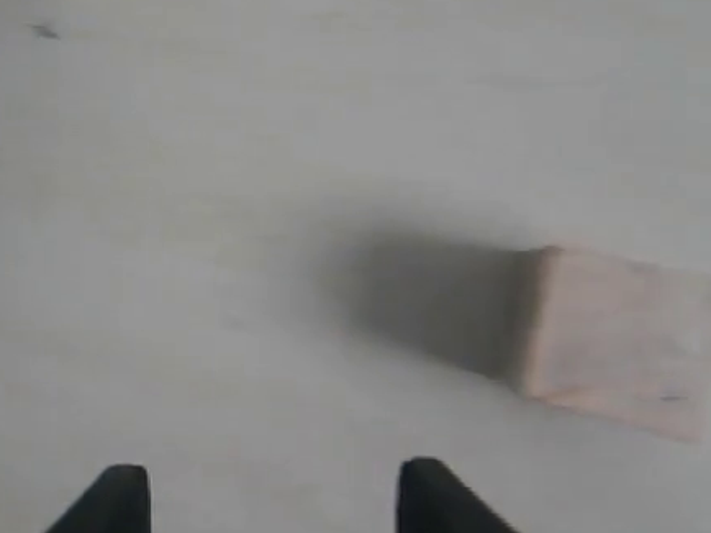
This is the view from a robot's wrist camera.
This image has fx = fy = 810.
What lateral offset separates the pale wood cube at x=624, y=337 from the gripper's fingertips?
Right 0.084 meters
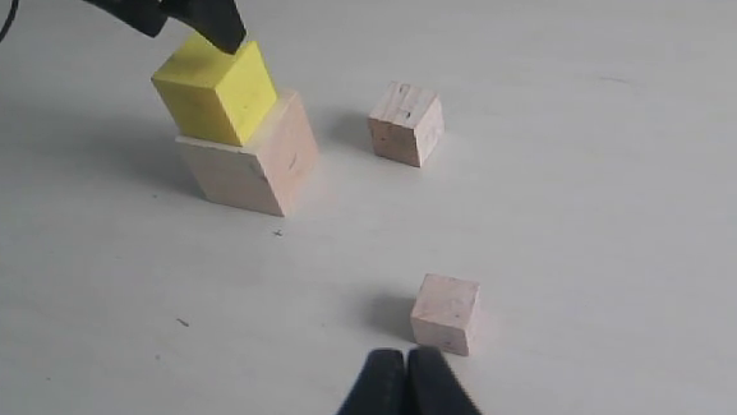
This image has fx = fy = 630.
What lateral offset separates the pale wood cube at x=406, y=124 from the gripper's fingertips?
Right 0.011 meters
